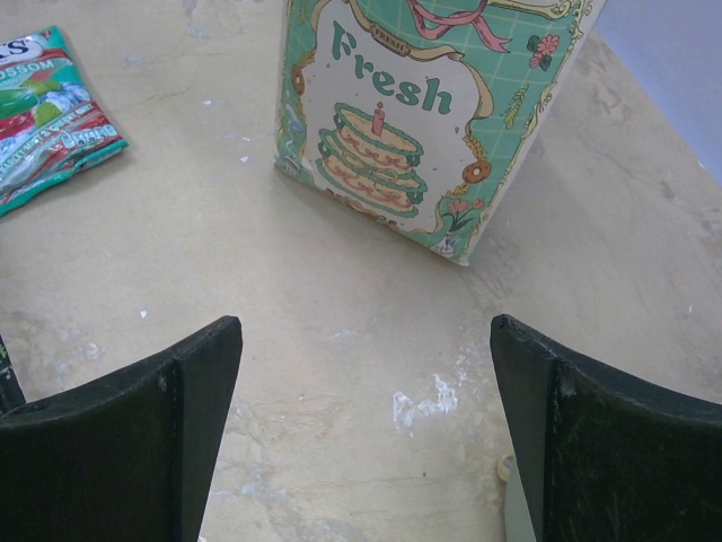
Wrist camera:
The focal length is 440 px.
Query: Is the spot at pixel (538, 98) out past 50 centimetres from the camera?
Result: no
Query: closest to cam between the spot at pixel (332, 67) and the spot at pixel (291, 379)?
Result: the spot at pixel (332, 67)
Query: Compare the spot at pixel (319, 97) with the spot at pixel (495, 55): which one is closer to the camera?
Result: the spot at pixel (495, 55)
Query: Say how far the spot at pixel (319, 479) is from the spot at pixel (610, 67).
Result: about 56.9 centimetres
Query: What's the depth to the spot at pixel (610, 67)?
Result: about 53.9 centimetres
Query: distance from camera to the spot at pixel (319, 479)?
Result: about 34.3 centimetres
